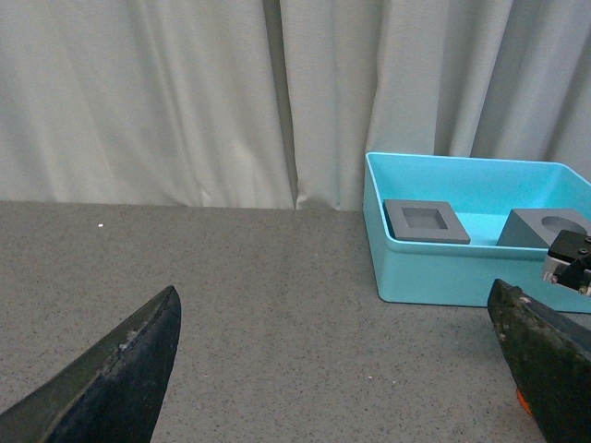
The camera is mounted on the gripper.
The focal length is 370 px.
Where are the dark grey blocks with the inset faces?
They are inside the light blue box on the right.
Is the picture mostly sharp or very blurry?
Mostly sharp
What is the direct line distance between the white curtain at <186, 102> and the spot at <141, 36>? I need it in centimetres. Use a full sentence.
The real-world distance between the white curtain at <186, 102> and the spot at <141, 36> is approximately 10.2 centimeters.
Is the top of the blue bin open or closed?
Open
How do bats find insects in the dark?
Many bats make high-pitched calls and listen for the echoes.
